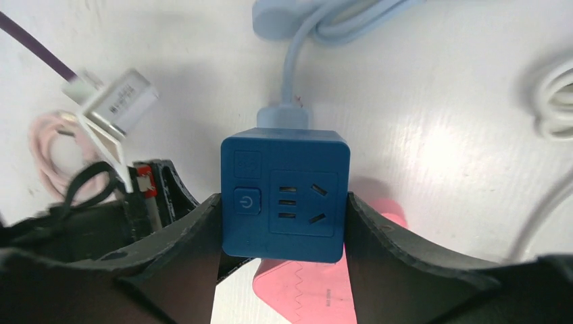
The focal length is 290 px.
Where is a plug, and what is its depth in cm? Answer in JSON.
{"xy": [285, 165], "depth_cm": 13.0}
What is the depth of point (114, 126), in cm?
17.2
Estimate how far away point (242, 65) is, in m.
0.264
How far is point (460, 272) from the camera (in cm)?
4.8
